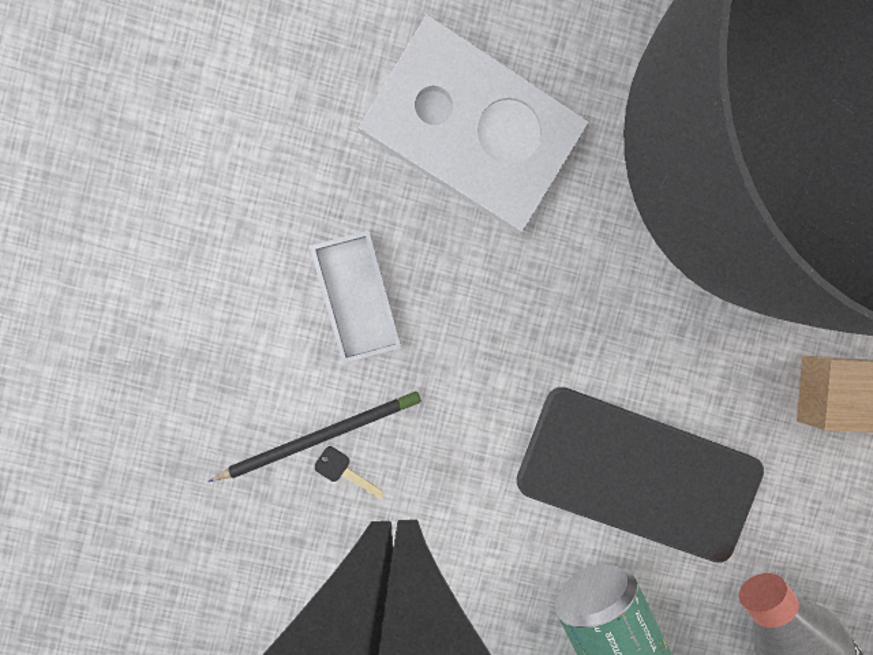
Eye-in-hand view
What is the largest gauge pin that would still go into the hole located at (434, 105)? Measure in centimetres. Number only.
2.3
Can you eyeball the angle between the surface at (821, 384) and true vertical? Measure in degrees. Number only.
1
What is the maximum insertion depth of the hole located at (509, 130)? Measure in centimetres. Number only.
0.4
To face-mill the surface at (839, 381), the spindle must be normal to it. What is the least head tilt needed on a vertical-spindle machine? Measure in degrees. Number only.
0
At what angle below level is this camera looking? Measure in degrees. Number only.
85
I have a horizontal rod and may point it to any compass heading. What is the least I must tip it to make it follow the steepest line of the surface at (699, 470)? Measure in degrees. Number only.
0
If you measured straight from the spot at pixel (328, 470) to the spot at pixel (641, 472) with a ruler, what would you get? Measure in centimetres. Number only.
20.1
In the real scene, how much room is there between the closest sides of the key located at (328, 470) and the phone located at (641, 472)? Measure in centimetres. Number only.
8.6
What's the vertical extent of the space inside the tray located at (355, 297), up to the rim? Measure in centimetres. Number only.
0.8
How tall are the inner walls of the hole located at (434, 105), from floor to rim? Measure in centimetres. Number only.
0.9
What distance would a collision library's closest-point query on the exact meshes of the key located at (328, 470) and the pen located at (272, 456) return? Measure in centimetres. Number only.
0.5
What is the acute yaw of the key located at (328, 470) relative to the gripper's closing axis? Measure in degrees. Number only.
37
